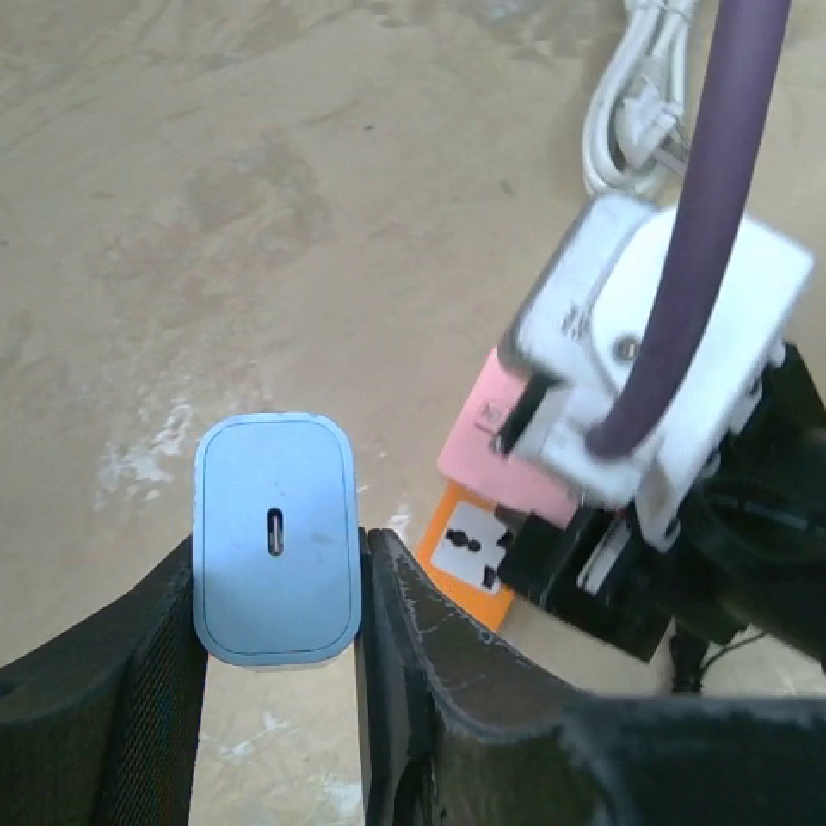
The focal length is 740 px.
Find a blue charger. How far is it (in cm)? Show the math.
Position in the image: (277, 534)
Edges: (277, 413), (277, 665)
Size in the image = 665 - 413 = 252 px
Real size ≈ 4.1 cm
Distance from the camera = focal length × real size / size in the image = 740 × 4.1 / 252 = 12.0 cm
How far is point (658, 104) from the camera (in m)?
0.362
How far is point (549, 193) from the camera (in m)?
0.395
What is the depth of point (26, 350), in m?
0.441
